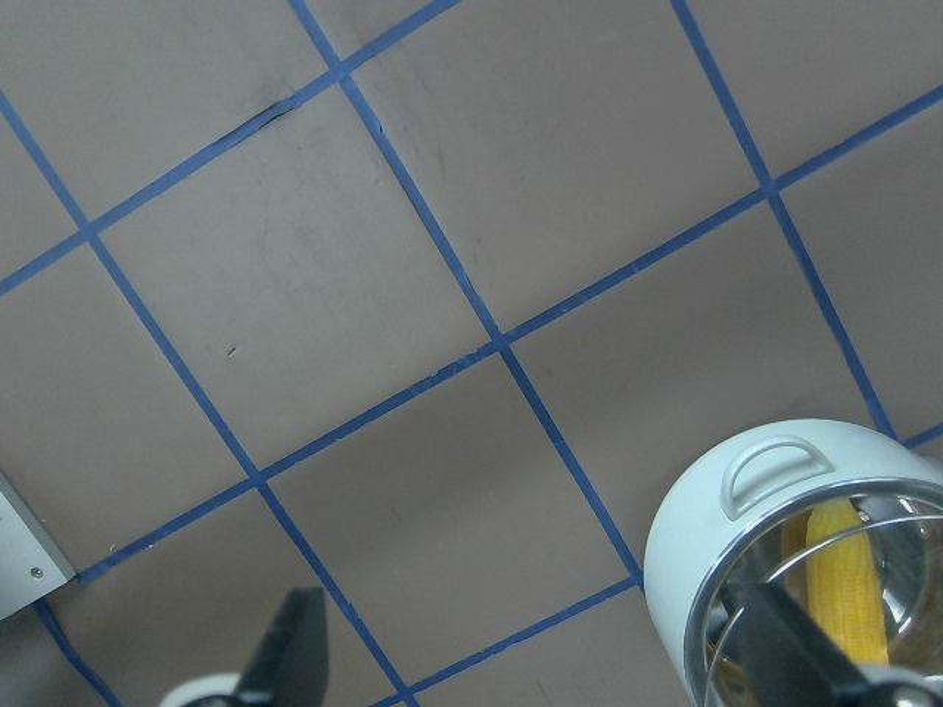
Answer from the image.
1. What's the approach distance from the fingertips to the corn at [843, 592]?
32.1 centimetres
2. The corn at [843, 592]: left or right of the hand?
Right
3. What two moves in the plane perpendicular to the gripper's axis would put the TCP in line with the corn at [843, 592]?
Right: 25.6 centimetres; down: 15.0 centimetres
